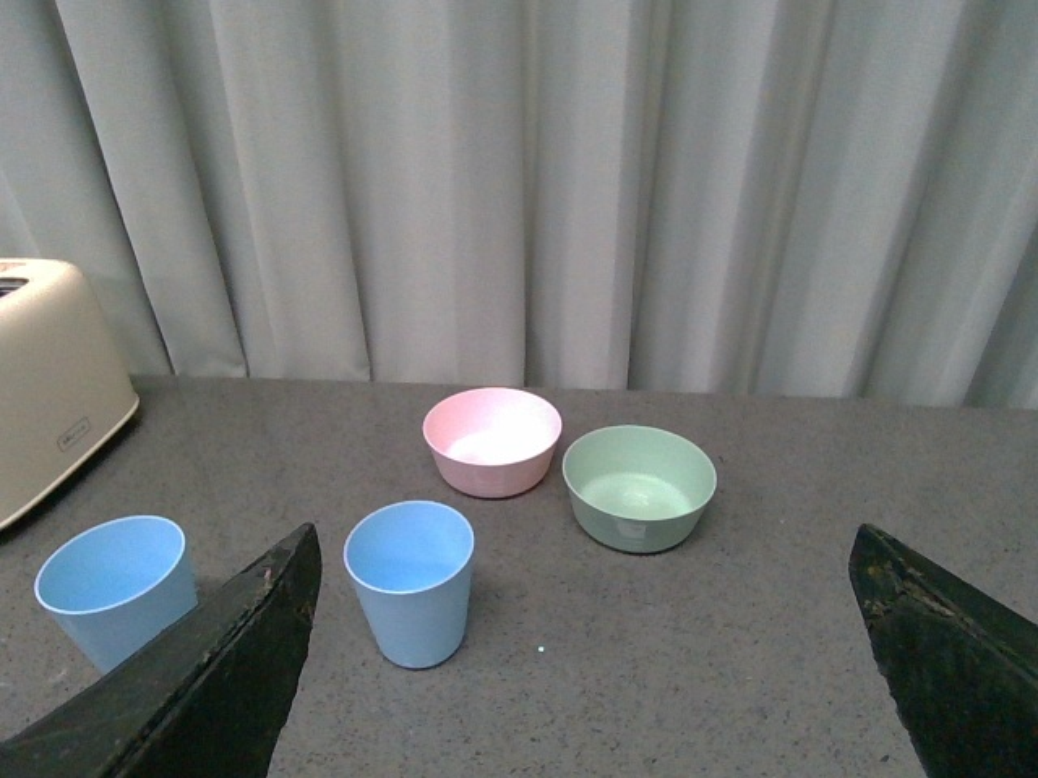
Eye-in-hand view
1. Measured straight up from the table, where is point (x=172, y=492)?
0 mm
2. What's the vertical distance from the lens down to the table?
353 mm
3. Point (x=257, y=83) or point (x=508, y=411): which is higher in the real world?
point (x=257, y=83)
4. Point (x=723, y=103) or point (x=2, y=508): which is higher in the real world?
point (x=723, y=103)
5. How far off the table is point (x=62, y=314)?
141 mm
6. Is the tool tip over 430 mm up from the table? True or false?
false
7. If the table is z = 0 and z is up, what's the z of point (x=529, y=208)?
194 mm
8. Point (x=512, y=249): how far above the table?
157 mm
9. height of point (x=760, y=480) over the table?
0 mm
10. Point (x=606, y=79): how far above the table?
313 mm
